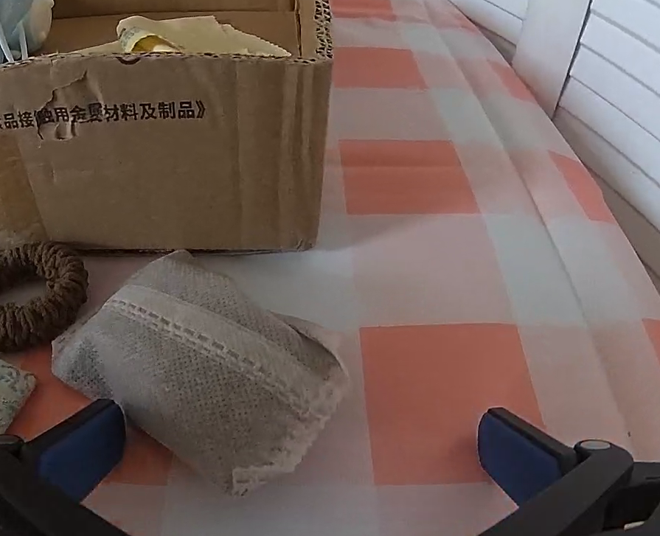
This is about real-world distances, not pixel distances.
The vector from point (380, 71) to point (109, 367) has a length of 242 mm.
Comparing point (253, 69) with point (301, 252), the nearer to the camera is point (253, 69).
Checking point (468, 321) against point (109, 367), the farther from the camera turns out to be point (468, 321).
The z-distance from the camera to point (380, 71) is 314 mm.
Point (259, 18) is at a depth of 347 mm.
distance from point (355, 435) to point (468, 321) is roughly 59 mm
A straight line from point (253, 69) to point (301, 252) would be 76 mm long.
